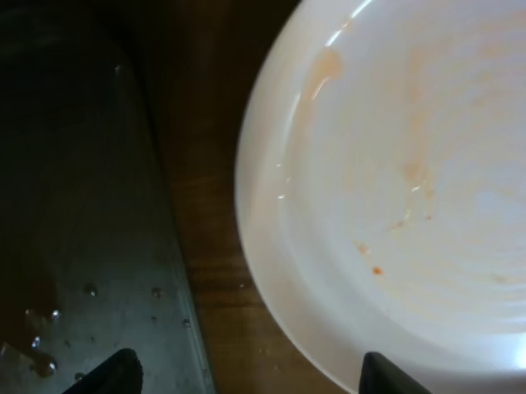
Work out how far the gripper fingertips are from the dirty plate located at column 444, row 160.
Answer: 104 millimetres
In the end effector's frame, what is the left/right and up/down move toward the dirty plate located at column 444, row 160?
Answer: right by 70 millimetres and up by 31 millimetres
